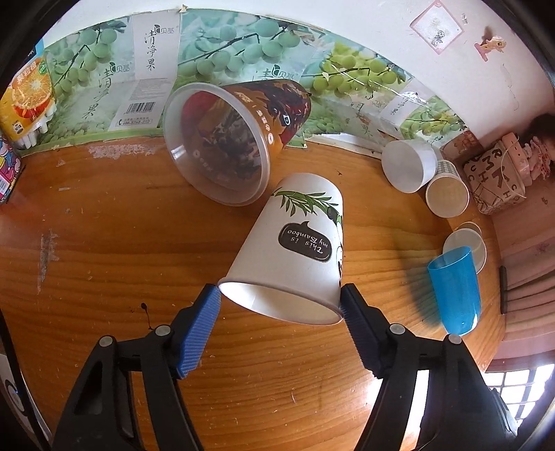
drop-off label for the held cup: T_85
how much further is pixel <443, 292> than pixel <327, 297> from the cam
Report lengths in millimetres. A rough figure will do. Number only. -> 91
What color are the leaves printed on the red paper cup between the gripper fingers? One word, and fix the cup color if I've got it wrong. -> White
How much distance separates the camera from the wooden table at <104, 260>? Report lengths in millimetres. A rough figure will do. Number only. -> 120
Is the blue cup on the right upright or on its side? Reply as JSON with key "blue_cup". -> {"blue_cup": "on its side"}
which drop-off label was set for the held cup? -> Label T_85
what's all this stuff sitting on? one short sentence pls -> It's sitting on a brown wooden tabletop.
